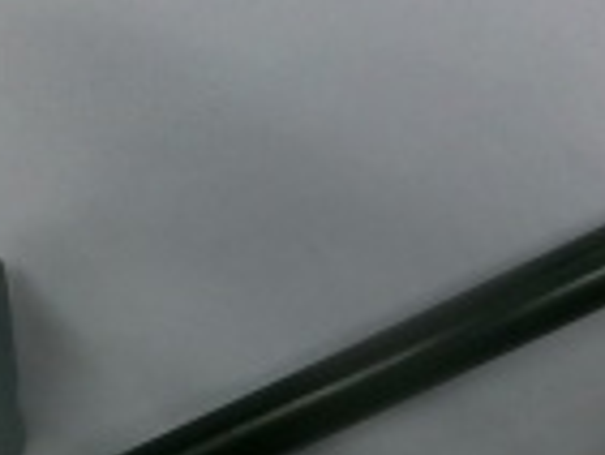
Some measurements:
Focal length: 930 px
(1) Camera distance of the spot at pixel x=10, y=62, in meters? Just the number.
Solution: 0.096
(2) Estimate the real-world distance between the spot at pixel x=10, y=62 and the makeup brush near x=525, y=306. I need it in meters. Just the number.
Solution: 0.059
(3) What is the direct line distance between the spot at pixel x=160, y=341 and the spot at pixel x=306, y=169, in meters? Just the number.
Solution: 0.024
